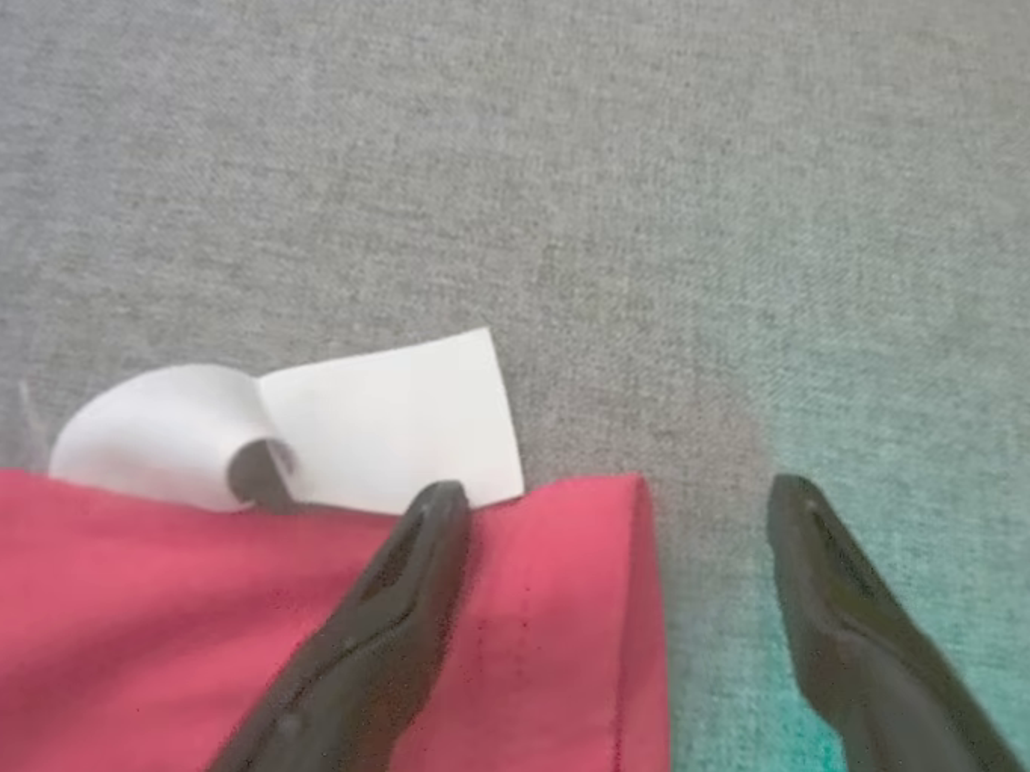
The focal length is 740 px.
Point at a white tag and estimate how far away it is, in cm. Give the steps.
Position in the image: (385, 422)
Edges: (48, 469), (509, 414)
Size in the image = sqrt((509 - 48)**2 + (469 - 414)**2) = 464 px
Real size ~ 6.1 cm
Depth = focal length * real size / size in the image = 740 * 6.1 / 464 = 9.7 cm
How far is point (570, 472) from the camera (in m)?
0.109
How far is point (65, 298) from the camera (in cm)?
10.9
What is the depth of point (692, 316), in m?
0.120
